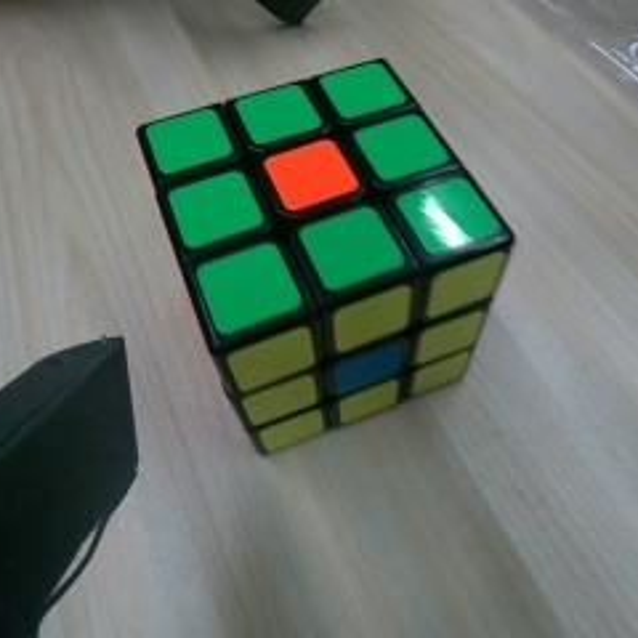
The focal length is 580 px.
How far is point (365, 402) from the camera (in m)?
0.135
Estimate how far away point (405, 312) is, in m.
0.107
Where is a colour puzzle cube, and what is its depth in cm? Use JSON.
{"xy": [341, 232], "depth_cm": 10.2}
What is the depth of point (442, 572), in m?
0.125
